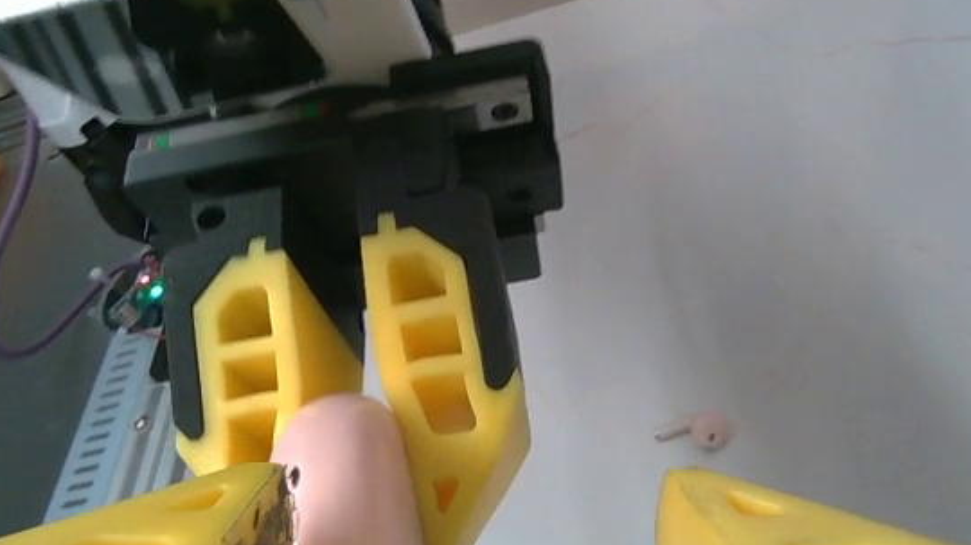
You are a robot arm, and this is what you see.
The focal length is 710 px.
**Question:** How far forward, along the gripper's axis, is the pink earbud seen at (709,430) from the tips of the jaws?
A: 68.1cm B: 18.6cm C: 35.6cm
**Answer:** B

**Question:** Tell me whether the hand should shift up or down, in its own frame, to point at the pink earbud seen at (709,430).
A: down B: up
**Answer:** A

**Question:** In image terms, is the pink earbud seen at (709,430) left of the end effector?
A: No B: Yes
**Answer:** A

